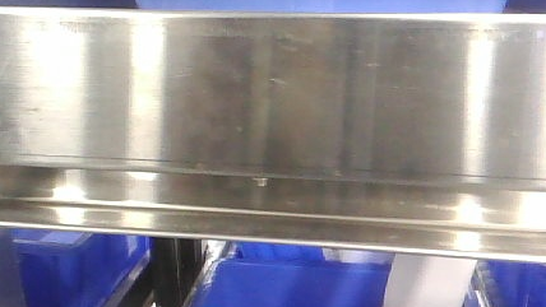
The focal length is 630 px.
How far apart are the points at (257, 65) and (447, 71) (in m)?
0.07
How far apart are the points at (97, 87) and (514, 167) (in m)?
0.17
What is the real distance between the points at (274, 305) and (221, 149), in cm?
66.2
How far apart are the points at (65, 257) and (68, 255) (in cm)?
0.6
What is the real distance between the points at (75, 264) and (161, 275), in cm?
35.5
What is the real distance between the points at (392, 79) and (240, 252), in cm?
71.6
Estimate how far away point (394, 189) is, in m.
0.29
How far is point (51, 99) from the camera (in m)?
0.27
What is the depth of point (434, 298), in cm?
80.9
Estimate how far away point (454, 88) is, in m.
0.24
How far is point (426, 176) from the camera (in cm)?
25.5
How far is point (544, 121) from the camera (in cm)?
24.4
